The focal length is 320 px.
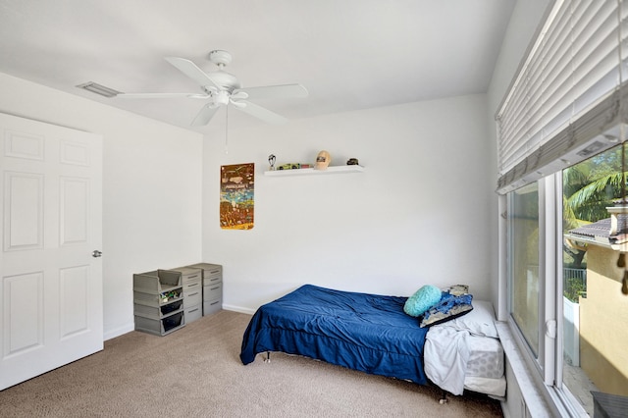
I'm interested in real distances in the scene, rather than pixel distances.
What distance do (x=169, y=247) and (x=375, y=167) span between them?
9.11 ft

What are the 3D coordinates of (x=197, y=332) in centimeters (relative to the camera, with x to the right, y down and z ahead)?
(-130, 138, 353)

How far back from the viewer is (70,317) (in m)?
2.85

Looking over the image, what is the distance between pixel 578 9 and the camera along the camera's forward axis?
998 mm

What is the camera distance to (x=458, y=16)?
1.88 meters

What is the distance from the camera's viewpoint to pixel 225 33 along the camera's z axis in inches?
79.7

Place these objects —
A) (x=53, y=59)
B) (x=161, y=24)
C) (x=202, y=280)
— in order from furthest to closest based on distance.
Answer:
1. (x=202, y=280)
2. (x=53, y=59)
3. (x=161, y=24)

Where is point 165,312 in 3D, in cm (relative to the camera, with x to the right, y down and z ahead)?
(-167, 117, 355)

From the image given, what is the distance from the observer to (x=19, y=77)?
104 inches

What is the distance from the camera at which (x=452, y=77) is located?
2691 millimetres

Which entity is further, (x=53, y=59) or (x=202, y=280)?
(x=202, y=280)

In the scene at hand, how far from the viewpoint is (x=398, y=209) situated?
3.40m

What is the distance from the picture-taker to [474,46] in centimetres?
222

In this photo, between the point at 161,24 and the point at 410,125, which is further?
the point at 410,125

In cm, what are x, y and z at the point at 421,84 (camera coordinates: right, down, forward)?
(98, -113, 287)

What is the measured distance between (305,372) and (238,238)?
6.90 feet

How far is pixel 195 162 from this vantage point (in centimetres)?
443

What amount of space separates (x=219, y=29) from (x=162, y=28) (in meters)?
0.35

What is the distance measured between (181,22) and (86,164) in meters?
1.89

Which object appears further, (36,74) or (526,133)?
(36,74)

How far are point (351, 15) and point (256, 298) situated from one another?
3.39 metres

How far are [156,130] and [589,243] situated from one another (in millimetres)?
4159

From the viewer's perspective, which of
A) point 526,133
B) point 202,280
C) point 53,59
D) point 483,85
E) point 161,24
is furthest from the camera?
point 202,280
